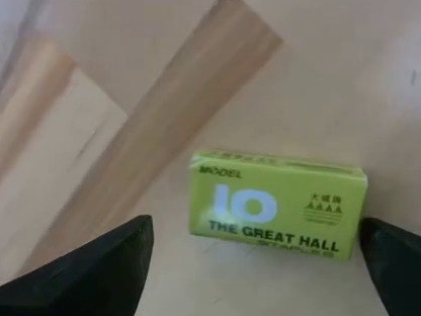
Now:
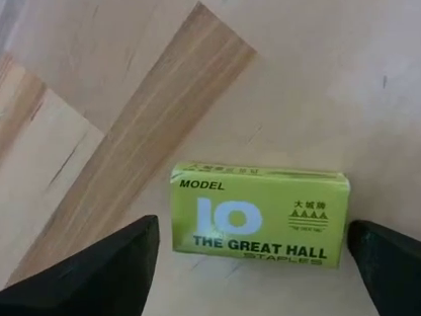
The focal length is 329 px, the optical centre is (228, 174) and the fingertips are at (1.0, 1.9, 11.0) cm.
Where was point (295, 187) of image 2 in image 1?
[312, 180]
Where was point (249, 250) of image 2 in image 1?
[263, 238]
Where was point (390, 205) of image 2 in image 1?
[408, 201]
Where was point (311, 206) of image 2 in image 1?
[326, 199]
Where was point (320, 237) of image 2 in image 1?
[333, 230]
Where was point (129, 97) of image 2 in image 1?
[153, 81]
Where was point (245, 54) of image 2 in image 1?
[272, 42]
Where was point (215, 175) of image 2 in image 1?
[233, 163]
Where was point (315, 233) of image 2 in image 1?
[329, 227]
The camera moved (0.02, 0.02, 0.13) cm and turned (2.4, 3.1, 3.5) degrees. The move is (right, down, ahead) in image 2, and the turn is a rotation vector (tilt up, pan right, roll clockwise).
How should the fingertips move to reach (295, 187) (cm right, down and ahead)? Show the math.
In image 1: (312, 180)
Lens distortion: small
With the camera's turn undone = (312, 180) rotated by (-2.4, -3.1, -3.5) degrees = (294, 189)
Shift in y = 189 - 187 = 2 px, too small to triangulate
Depth ~ 9.0 cm
Right of the camera = (x - centre x) * depth / focal length = (295 - 228) * 9.0 / 329 = 1.8 cm
Down from the camera = (y - centre y) * depth / focal length = (187 - 174) * 9.0 / 329 = 0.4 cm
Offset = (right, down, depth) - fingertips = (1.8, 0.4, 9.0) - (1.0, 1.9, 11.0) = (0.8, -1.5, -2.0) cm
If I closed now, would that point be between the fingertips? no
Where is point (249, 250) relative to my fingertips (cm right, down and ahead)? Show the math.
In image 1: (263, 238)
Lens distortion: small
With the camera's turn undone = (263, 238) rotated by (-2.4, -3.1, -3.5) degrees = (250, 250)
Shift in x = 250 - 249 = 1 px, too small to triangulate
Depth ~ 9.6 cm
Right of the camera = (x - centre x) * depth / focal length = (249 - 228) * 9.6 / 329 = 0.6 cm
Down from the camera = (y - centre y) * depth / focal length = (250 - 174) * 9.6 / 329 = 2.2 cm
Offset = (right, down, depth) - fingertips = (0.6, 2.2, 9.6) - (1.0, 1.9, 11.0) = (-0.4, 0.3, -1.4) cm
If I closed now, would that point be between the fingertips? yes
